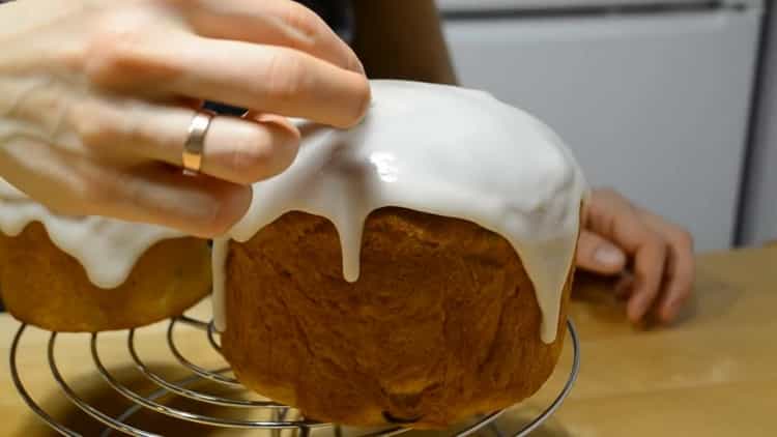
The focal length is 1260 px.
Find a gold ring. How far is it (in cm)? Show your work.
Position in the image: (196, 142)
Edges: (189, 172), (203, 111)
Size in the image = √((203 − 189)² + (172 − 111)²) = 63 px
Real size ≈ 2.0 cm
Depth = focal length × real size / size in the image = 1260 × 2.0 / 63 = 40.0 cm
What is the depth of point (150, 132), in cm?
40.1
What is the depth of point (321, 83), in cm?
40.7
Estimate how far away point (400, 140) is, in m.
0.458
